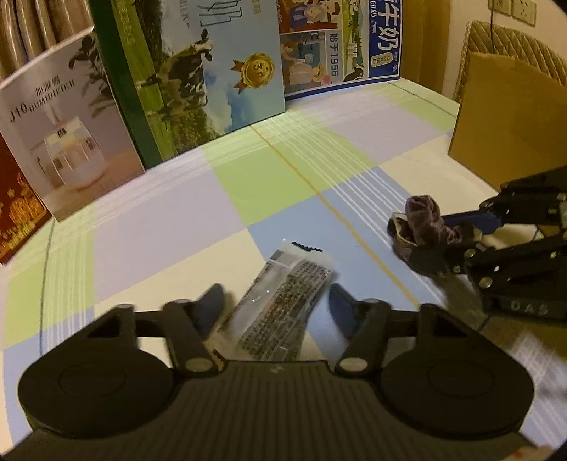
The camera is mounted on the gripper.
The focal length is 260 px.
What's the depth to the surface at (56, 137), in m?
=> It's about 0.189 m away.
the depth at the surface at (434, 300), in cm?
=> It's roughly 15.4 cm from the lens.
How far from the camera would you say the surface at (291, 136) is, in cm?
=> Approximately 30.0 cm.
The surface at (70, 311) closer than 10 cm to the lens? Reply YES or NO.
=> NO
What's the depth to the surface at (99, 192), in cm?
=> The camera is 25.7 cm from the surface at (99, 192).
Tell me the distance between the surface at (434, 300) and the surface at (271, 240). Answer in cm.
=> 12.9 cm or so.
